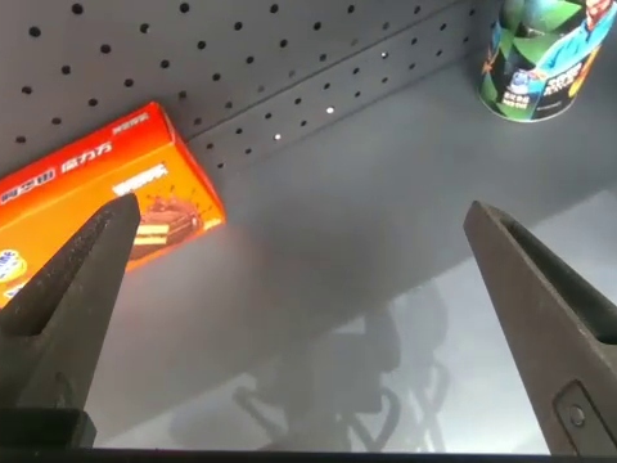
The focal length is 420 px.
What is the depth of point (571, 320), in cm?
7.9
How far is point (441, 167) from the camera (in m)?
0.311
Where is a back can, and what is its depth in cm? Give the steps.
Pixel: (539, 58)
Edge pixels: (493, 26), (588, 71)
Span in pixels = √((588 − 493)² + (71 − 26)²) = 105 px
Real span ≈ 6.9 cm
Distance = focal length × real span ÷ span in pixels = 420 × 6.9 ÷ 105 = 27.6 cm
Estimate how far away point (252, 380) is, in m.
0.271
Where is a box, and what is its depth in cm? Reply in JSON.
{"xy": [76, 193], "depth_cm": 24.4}
